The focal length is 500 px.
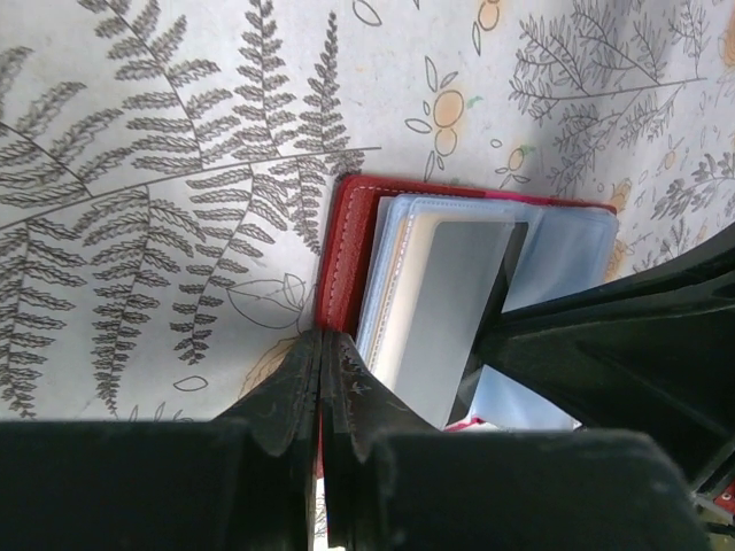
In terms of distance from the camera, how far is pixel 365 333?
15.6 cm

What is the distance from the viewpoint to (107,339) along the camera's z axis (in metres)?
0.110

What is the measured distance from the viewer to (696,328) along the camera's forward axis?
16.0 centimetres

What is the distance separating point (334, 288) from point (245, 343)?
0.031m

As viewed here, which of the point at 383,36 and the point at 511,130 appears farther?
the point at 511,130

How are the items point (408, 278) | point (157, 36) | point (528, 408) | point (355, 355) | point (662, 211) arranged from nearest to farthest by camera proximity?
point (157, 36) < point (355, 355) < point (408, 278) < point (528, 408) < point (662, 211)

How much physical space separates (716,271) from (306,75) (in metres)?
0.145

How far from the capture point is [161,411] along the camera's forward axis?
0.126m

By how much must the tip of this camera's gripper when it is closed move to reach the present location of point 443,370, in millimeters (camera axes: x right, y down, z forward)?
(42, 16, 40)

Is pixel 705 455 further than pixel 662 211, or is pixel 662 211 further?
pixel 662 211

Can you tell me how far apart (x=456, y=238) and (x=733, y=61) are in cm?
21.7

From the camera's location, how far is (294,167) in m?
0.126

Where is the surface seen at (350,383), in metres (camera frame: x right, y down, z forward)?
(-0.003, 0.021, 0.097)

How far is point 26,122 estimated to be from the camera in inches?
3.41

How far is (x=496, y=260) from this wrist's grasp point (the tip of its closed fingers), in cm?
7.5

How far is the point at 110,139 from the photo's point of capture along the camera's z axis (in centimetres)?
9.7

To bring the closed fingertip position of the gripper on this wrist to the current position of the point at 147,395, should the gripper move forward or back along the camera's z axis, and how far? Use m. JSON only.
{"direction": "back", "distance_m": 0.027}

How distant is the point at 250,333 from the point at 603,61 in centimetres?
16.9

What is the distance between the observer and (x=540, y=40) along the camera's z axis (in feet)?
0.556

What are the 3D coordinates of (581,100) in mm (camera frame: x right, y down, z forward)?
(82, -68, 196)

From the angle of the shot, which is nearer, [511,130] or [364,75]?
[364,75]

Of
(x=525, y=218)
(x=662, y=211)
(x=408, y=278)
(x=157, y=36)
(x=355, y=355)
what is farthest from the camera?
(x=662, y=211)

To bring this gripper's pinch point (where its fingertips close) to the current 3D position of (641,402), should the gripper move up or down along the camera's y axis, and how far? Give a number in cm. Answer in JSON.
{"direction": "down", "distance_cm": 2.3}

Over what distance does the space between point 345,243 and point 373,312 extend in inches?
0.98

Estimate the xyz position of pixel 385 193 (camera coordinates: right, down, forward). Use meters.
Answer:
(0.005, -0.024, 0.146)

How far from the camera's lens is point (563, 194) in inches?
8.35

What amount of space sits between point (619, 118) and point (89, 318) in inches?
8.62
